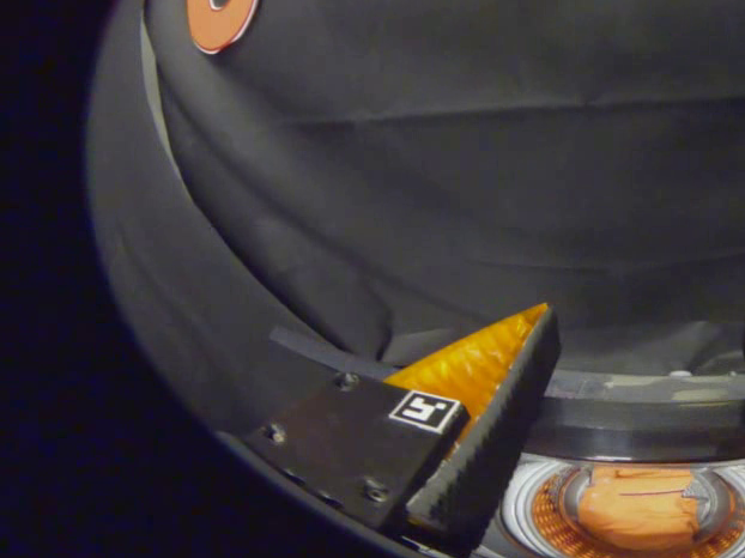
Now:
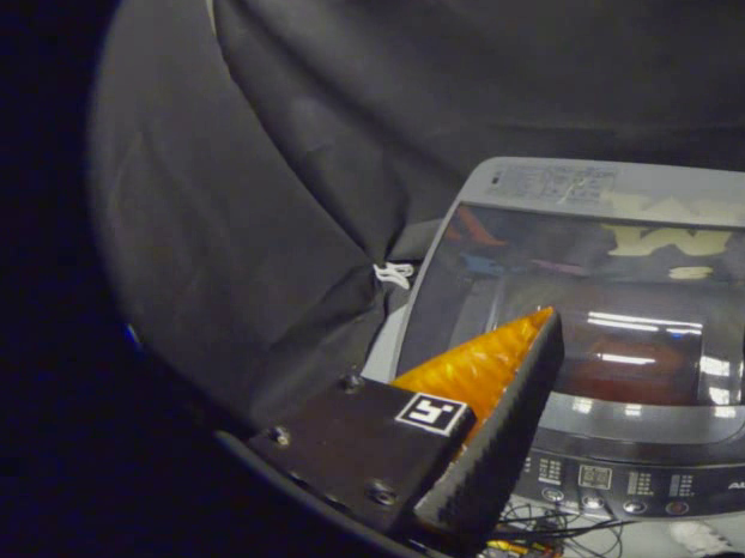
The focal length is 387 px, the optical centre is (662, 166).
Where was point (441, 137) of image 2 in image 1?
[417, 270]
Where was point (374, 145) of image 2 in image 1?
[348, 269]
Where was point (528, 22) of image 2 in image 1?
[489, 169]
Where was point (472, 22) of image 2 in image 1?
[425, 166]
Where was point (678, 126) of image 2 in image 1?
[674, 262]
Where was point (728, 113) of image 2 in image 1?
[729, 245]
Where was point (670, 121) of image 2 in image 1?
[664, 258]
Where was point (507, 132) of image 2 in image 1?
[485, 271]
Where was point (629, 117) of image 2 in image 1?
[619, 258]
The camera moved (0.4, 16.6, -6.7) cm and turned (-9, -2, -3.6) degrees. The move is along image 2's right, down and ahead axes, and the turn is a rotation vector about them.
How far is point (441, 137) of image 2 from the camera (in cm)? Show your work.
In image 1: (417, 270)
Lens distortion: too large to triangulate
Depth ≈ 68.5 cm
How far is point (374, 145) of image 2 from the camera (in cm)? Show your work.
In image 1: (348, 269)
Lens distortion: too large to triangulate
Depth ≈ 68.8 cm
